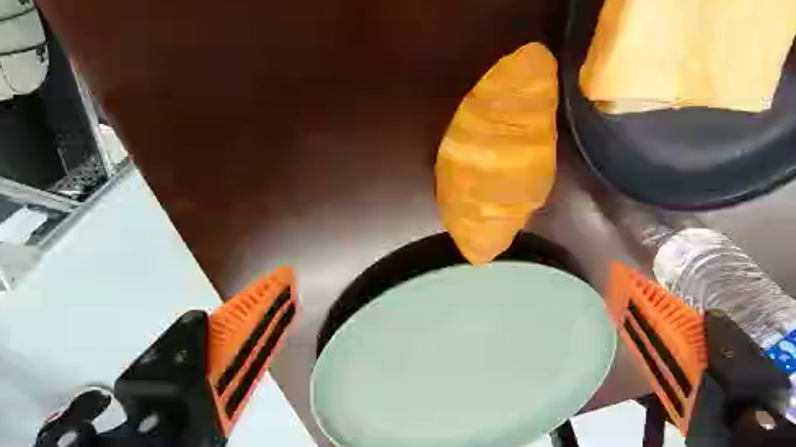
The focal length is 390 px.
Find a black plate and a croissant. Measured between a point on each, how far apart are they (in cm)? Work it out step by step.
Black plate: pixel (679, 159), depth ≈ 27.1 cm
Croissant: pixel (496, 154), depth ≈ 20.5 cm
Offset across the image ≈ 13.6 cm
Depth offset = 27.1 − 20.5 = 6.6 cm
Distance = √(offset across the image² + depth offset²) = √(13.6² + 6.6²) = 15.1 cm
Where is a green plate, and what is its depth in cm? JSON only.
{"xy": [468, 361], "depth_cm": 33.4}
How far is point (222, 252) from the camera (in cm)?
24.9
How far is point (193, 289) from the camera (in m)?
1.180
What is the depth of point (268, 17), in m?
0.190
